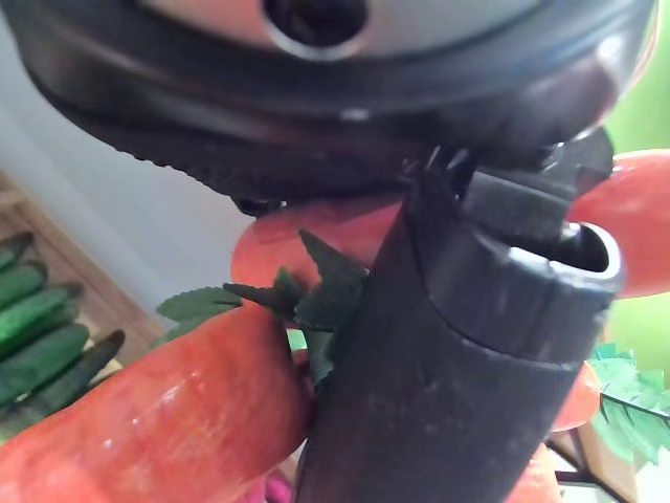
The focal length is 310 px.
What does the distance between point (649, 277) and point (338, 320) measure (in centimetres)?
6.8

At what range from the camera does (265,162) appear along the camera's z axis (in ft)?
0.202

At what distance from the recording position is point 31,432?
61 mm

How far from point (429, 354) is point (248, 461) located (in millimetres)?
39

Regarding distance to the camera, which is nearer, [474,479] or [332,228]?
[474,479]

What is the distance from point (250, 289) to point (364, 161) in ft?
0.150

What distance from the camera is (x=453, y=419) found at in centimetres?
5.0

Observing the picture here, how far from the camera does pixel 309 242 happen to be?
8.2 centimetres

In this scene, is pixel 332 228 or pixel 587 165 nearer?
pixel 587 165

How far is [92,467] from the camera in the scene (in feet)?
0.184

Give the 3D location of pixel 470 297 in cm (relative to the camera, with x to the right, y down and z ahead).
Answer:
(1.8, 0.4, 4.7)

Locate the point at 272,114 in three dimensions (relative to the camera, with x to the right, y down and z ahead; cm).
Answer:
(-1.2, -2.5, 5.1)

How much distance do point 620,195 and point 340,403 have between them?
0.067 m

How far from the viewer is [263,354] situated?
0.063 m

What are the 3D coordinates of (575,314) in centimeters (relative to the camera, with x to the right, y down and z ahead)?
(3.2, 0.7, 4.4)

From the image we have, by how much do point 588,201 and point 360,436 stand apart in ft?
0.206

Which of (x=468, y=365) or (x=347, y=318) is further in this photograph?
(x=347, y=318)

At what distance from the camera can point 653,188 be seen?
0.061 metres

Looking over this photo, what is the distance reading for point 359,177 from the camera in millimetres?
67

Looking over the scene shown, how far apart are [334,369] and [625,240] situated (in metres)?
0.063

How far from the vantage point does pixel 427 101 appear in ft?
0.156
